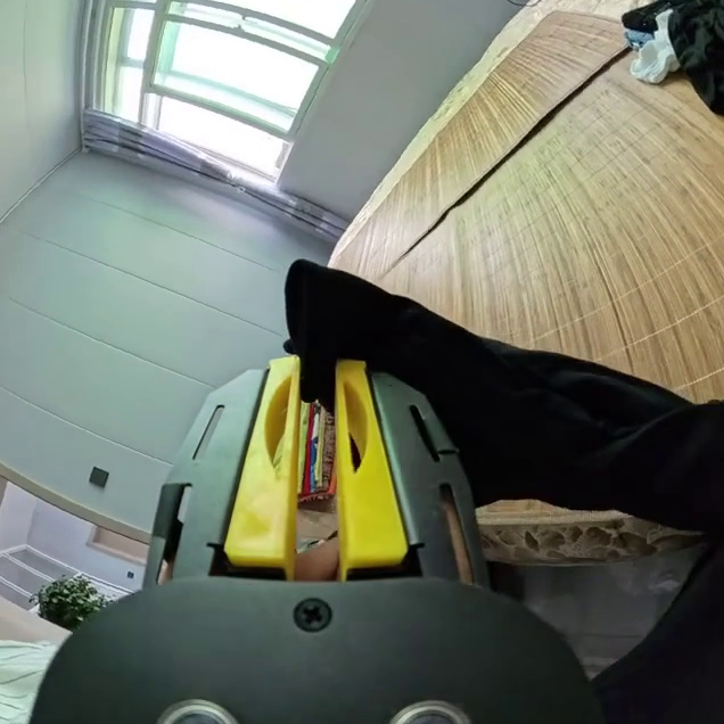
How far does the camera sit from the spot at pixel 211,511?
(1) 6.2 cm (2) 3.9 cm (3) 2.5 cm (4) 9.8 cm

(1)

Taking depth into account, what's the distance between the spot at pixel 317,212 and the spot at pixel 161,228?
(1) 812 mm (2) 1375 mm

(2)

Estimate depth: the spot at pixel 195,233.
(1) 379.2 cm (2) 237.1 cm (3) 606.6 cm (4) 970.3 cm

(2)

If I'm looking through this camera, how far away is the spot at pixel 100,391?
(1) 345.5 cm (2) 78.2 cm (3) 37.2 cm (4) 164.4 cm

(4)

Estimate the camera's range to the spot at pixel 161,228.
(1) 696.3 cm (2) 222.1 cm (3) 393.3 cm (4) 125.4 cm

(2)

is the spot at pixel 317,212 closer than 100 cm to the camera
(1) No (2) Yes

(1)

